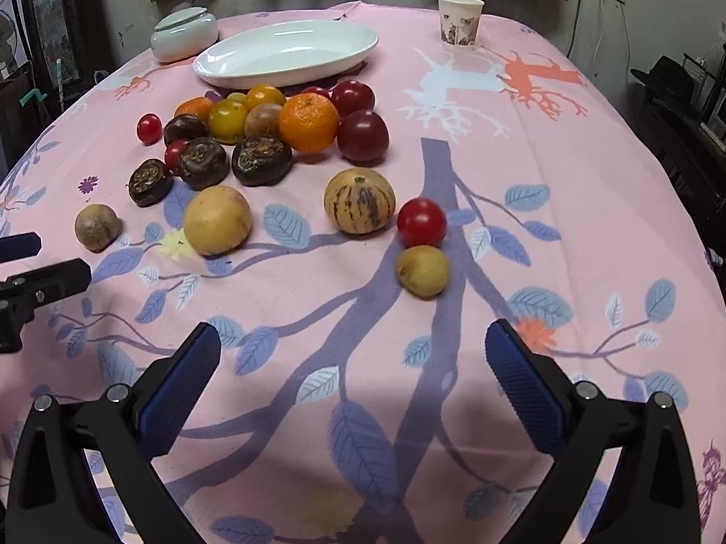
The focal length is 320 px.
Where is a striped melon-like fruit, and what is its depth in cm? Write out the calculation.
Location: (355, 199)
Edges: (326, 212), (392, 190)
Size in pixels = √((392 - 326)² + (212 - 190)²) = 70 px
True size ≈ 4.1 cm
Distance from the camera = focal length × true size / size in pixels = 320 × 4.1 / 70 = 18.7 cm
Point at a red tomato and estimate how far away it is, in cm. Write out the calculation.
Location: (421, 223)
Edges: (397, 222), (446, 222)
Size in pixels = 446 - 397 = 49 px
True size ≈ 2.9 cm
Distance from the camera = focal length × true size / size in pixels = 320 × 2.9 / 49 = 18.9 cm
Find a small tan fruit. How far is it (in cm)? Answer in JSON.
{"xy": [421, 269], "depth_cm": 15.8}
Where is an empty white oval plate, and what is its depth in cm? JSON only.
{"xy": [285, 52], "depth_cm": 41.9}
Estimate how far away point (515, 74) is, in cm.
34.7
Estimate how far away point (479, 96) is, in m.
0.310
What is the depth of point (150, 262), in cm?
18.6
